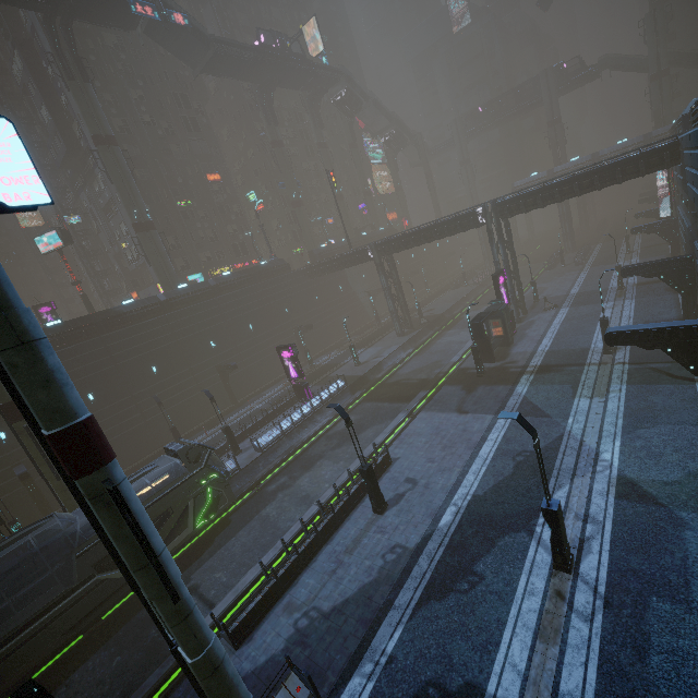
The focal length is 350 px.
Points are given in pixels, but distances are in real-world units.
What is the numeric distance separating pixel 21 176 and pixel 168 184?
45.3 meters

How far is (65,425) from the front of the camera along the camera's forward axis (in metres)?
7.03

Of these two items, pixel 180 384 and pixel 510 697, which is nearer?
pixel 510 697

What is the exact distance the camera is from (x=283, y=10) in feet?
214

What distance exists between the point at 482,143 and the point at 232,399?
78.2 metres

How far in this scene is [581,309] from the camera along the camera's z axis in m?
33.0

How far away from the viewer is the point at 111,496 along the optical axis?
7348mm

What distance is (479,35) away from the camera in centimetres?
7394

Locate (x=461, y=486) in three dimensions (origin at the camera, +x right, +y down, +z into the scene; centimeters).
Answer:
(529, 646, 1634)

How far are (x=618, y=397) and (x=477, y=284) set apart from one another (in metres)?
44.0

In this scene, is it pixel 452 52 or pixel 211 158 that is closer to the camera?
pixel 211 158

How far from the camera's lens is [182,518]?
19.1 meters

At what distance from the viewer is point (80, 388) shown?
30188 millimetres

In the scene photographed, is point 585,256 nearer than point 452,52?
Yes

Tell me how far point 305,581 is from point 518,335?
88.4 ft

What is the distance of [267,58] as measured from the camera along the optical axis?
45844 millimetres

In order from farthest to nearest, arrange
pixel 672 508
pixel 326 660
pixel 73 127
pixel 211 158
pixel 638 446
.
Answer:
pixel 211 158 → pixel 73 127 → pixel 638 446 → pixel 672 508 → pixel 326 660

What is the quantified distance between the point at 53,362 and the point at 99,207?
52.1 metres

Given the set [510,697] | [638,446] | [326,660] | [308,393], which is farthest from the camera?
[308,393]

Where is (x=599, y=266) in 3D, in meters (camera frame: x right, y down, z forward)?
(32.50, -10.69, 45.31)

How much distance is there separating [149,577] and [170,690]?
29.7ft

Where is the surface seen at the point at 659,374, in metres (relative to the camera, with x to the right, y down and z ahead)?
(17.39, 1.44, 19.56)

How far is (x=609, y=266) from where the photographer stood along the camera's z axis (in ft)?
144
